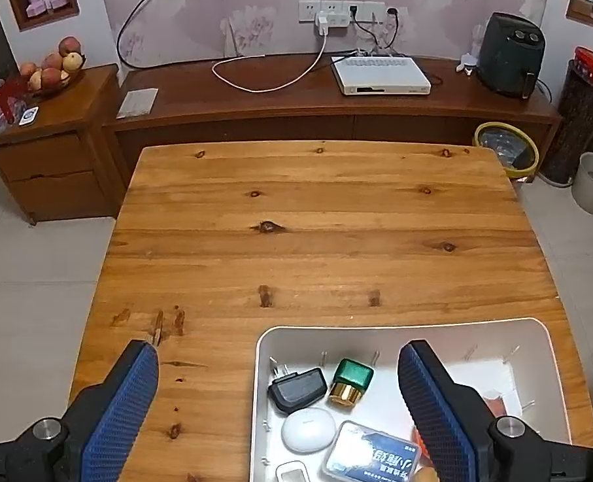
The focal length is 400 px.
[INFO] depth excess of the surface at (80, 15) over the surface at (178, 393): 29 inches.
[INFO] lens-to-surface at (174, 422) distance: 15 inches.
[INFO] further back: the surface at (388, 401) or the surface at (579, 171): The surface at (579, 171).
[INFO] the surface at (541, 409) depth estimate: 14 inches.
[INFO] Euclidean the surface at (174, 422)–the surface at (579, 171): 71 inches.
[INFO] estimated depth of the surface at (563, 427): 12 inches.
